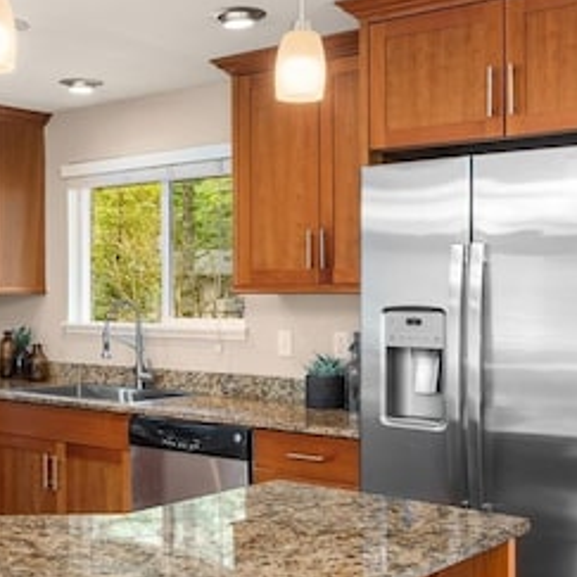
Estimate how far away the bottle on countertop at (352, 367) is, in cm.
411.3
